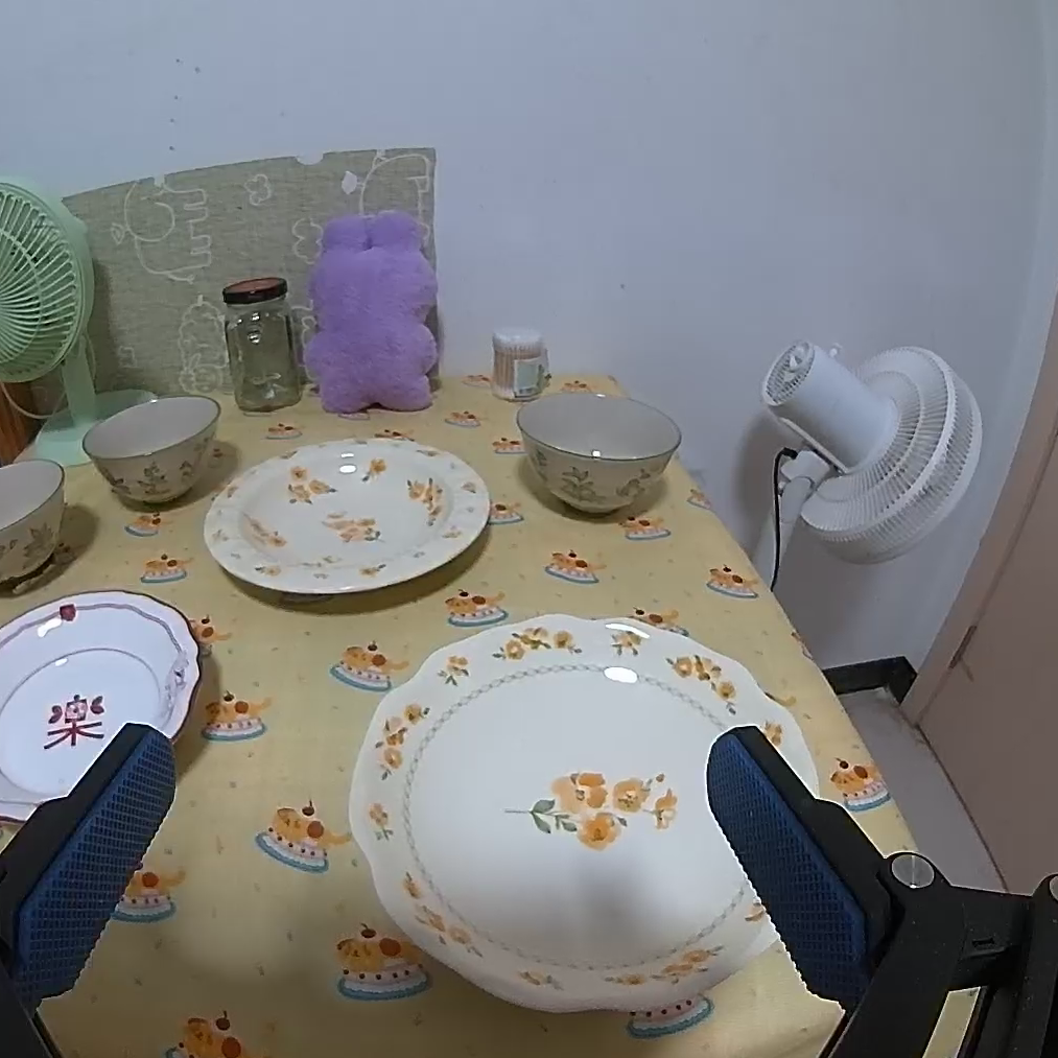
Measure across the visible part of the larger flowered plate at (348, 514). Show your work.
Actual size ≈ 20.1 cm
Edge pixels: (204, 531), (491, 503)
Size in pixels = √((491 - 204)² + (531 - 503)²) = 288 px
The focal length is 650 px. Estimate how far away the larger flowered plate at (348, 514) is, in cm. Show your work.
Distance from the camera = focal length × actual size / size in pixels = 650 × 20.1 / 288 = 45.4 cm
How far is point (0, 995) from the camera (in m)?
0.043
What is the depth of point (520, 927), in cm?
22.5
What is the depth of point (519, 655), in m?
0.333
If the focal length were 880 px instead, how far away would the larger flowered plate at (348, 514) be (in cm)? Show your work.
Distance from the camera = focal length × actual size / size in pixels = 880 × 20.1 / 288 = 61.4 cm
